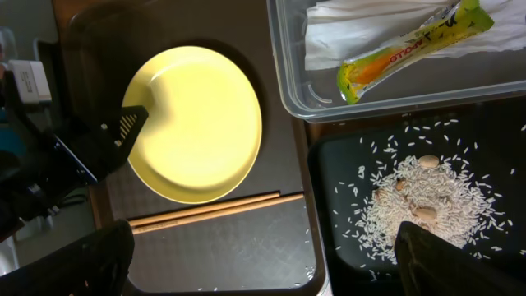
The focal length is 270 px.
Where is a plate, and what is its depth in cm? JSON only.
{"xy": [196, 148], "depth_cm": 33.1}
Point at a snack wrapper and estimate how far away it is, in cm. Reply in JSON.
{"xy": [463, 20], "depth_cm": 22.8}
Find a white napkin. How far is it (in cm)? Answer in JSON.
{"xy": [351, 25], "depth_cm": 25.7}
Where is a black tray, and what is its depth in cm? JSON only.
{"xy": [491, 122], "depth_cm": 25.5}
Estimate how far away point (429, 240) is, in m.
0.080
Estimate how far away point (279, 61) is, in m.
0.278
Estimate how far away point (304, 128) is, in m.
0.297
